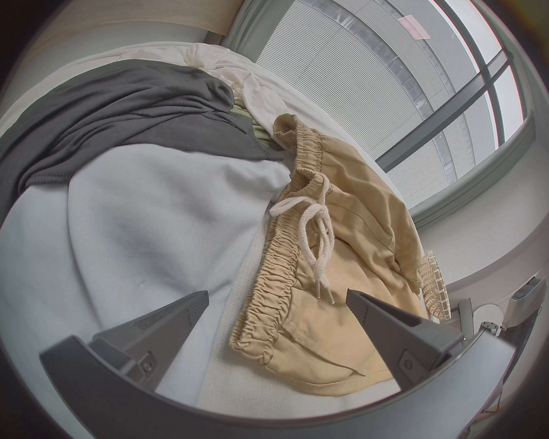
distance camera to the spot at [279, 159]:
14.9 cm
camera range to the spot at [280, 137]:
20.2 cm
more remote of the spot at [314, 187] and the spot at [182, 170]:
the spot at [314, 187]
which farther the spot at [381, 295] or the spot at [387, 108]:
the spot at [387, 108]
the spot at [249, 340] observed depth:
7.3 cm
